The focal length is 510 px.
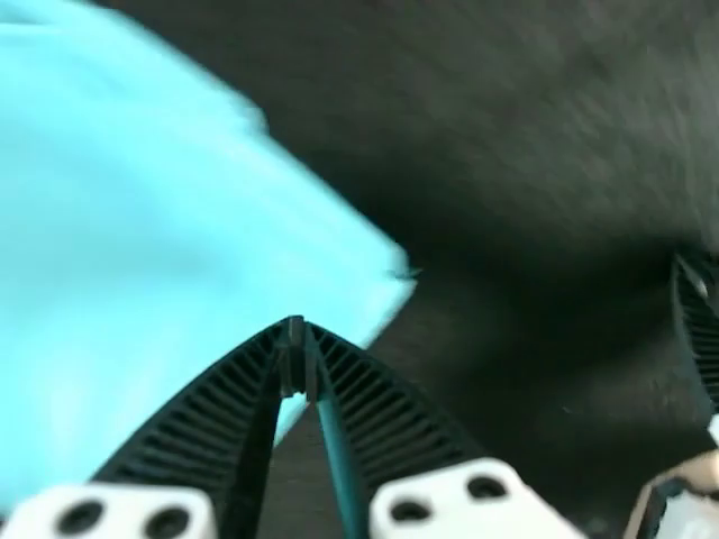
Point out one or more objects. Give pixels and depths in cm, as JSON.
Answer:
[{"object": "teal shirt", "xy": [147, 236], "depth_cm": 17.8}]

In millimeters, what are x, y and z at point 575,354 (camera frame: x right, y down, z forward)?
(83, 33, 188)

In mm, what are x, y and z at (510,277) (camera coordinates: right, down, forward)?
(57, 5, 180)

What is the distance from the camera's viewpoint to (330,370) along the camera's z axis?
0.109 meters

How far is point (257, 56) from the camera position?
16.1cm

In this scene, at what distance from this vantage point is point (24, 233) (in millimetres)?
179

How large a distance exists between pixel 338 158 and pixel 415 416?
0.325 feet

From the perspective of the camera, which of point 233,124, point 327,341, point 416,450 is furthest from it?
point 233,124

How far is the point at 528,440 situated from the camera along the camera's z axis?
0.198 m

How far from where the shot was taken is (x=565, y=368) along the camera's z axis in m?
0.189

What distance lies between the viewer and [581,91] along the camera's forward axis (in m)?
0.161

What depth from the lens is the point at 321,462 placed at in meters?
0.201

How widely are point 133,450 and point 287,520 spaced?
144 millimetres

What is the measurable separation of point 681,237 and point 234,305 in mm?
156

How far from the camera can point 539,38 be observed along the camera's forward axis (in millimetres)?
157

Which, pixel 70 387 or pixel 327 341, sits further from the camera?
pixel 70 387

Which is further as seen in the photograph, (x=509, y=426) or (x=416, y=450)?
(x=509, y=426)

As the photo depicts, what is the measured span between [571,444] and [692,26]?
0.150 meters
